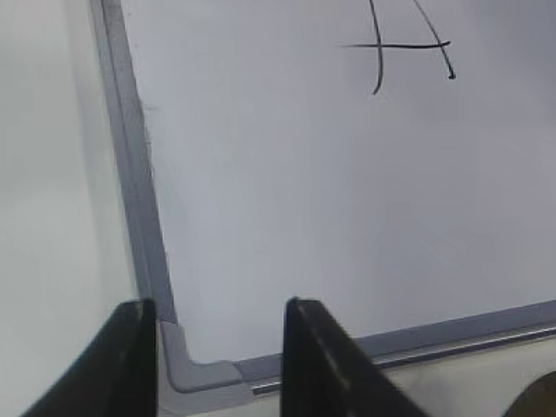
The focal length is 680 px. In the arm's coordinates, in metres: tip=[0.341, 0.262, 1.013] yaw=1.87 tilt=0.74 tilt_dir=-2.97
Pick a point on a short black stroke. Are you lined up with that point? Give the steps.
Short black stroke: pixel (380, 46)
Going straight down, the gripper lands at: (160, 403)
Gap right in the picture ~ 0.122 m
Gap up in the picture ~ 0.199 m
Picture right, in the arm's axes = (cos(yaw), sin(yaw)) = (cos(1.87), sin(1.87)) = (-0.295, 0.956)
Picture up, in the arm's axes = (-sin(yaw), cos(yaw)) = (-0.956, -0.295)
Move = gap right * picture right + gap up * picture up = 0.122 * (-0.295, 0.956) + 0.199 * (-0.956, -0.295) = (-0.226, 0.058) m
New position = tip + move = (0.341, 0.262) + (-0.226, 0.058) = (0.115, 0.320) m
Length of the move = sqrt((-0.226)**2 + 0.058**2) = 0.233 m
Lined up (within 0.02 m)? 0.233 >= 0.02, so no
